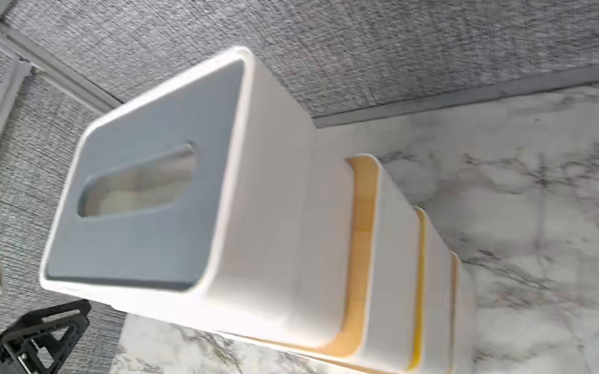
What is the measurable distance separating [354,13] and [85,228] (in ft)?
1.355

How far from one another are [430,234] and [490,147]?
240 millimetres

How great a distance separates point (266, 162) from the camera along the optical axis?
0.178 meters

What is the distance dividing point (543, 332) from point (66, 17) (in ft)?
2.565

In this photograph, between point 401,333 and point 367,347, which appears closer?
point 367,347

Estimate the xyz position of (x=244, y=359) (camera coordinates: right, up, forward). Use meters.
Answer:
(-0.089, -0.262, 0.586)

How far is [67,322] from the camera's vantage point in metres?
0.397

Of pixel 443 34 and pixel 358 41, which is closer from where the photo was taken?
pixel 443 34

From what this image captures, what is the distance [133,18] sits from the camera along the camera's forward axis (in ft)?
1.906

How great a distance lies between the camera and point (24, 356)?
303 millimetres

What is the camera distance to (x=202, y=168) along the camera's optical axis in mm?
173

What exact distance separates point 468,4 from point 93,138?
411 mm

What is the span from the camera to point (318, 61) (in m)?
0.592

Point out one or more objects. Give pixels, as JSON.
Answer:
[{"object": "grey lid", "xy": [149, 206]}]

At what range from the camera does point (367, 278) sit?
0.786 feet

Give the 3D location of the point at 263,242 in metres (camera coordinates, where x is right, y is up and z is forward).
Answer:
(-0.017, -0.023, 0.169)

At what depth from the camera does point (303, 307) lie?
0.198 metres

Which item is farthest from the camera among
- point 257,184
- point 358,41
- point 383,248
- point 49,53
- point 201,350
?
point 49,53
